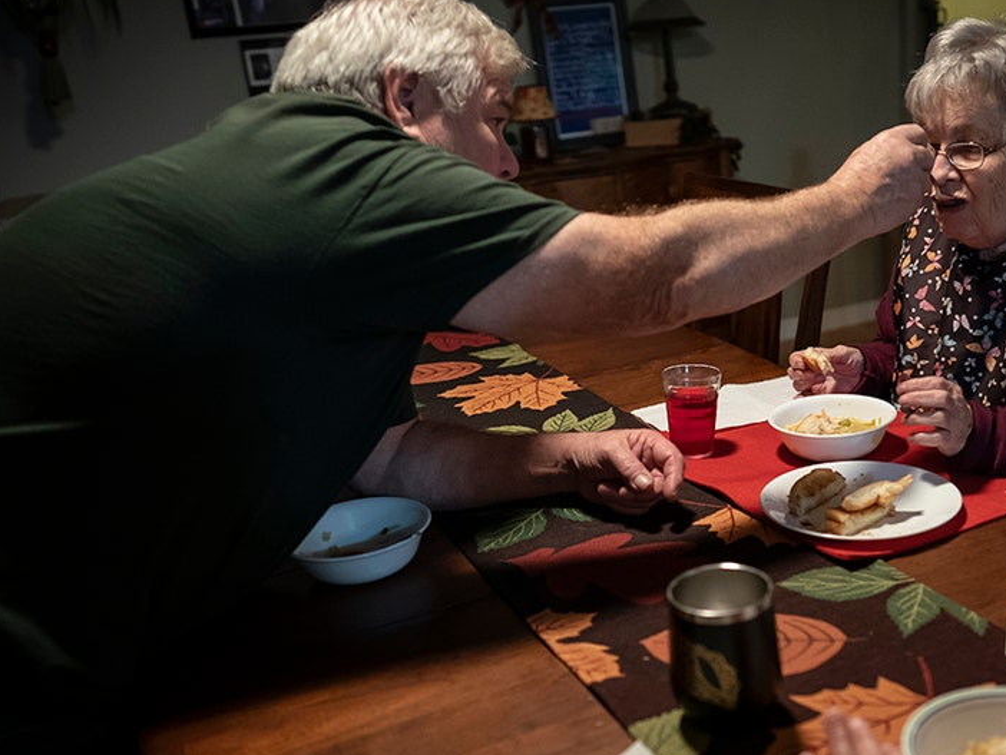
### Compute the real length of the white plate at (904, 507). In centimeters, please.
20.5 cm.

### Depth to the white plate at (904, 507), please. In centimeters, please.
125.8 cm.

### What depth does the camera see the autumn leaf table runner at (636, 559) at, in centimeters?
120.7 cm.

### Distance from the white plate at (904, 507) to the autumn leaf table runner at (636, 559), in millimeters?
280 mm.

